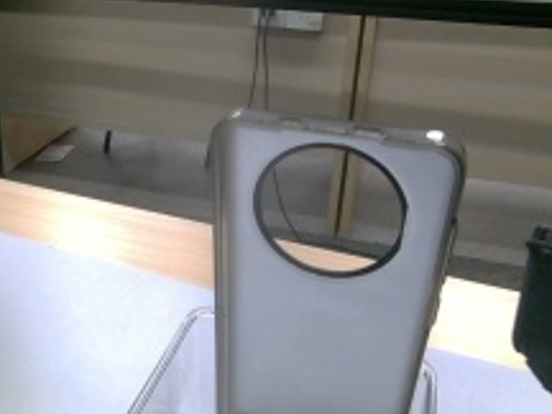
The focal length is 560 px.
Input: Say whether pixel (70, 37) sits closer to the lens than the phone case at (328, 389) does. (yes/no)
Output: No
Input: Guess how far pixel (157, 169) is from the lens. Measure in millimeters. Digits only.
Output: 2011
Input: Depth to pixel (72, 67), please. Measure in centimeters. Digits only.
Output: 156.7
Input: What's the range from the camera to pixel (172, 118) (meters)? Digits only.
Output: 1.579
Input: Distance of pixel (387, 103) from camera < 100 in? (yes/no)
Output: Yes
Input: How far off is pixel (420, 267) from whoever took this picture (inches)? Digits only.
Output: 7.6
